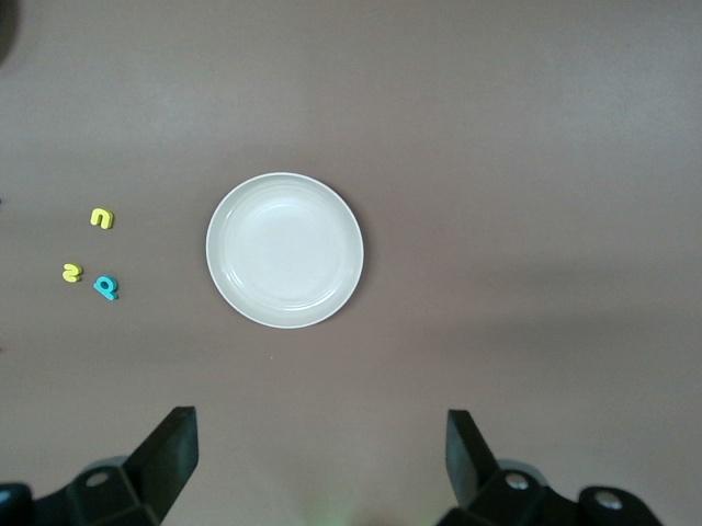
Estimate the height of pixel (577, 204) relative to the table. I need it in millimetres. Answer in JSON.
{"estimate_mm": 0}
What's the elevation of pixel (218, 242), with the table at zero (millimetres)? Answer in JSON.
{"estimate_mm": 16}
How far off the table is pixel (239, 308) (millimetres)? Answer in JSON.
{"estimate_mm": 21}
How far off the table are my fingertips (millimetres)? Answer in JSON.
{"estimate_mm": 397}
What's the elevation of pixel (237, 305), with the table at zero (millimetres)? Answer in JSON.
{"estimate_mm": 21}
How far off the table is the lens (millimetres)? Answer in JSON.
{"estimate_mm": 543}
